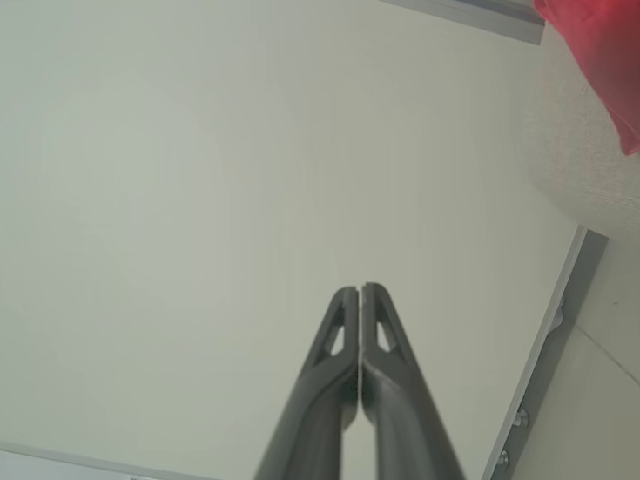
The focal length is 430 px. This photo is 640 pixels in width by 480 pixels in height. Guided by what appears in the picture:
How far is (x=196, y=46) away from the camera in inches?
28.24

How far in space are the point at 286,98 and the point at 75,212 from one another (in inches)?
16.57

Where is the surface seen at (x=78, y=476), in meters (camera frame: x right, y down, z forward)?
(-0.678, 0.663, 1.210)

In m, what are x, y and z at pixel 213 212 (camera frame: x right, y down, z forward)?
(-0.187, -0.047, 0.776)

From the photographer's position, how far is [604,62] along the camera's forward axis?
0.22m

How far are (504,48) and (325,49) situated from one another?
0.30m

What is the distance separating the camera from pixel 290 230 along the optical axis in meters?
0.78

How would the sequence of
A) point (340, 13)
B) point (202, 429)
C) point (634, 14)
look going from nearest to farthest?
point (634, 14)
point (340, 13)
point (202, 429)

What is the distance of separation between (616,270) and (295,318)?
0.60 meters

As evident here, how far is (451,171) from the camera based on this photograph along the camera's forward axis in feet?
2.44

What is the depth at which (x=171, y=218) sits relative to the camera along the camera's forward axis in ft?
2.56

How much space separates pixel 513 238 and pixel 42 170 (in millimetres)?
838

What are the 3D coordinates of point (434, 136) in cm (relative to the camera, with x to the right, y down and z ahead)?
(19.8, -17.9, 73.4)

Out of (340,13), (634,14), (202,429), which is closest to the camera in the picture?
(634,14)

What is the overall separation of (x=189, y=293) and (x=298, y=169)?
12.05 inches

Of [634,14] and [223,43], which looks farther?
[223,43]

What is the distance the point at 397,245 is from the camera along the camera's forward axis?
778mm

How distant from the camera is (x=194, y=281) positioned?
0.81 metres

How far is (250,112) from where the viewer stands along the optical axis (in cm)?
73.7

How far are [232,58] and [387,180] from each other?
32.3 centimetres

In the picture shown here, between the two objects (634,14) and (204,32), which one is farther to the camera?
(204,32)

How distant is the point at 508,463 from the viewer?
94.6 cm

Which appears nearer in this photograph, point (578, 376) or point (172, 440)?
point (578, 376)
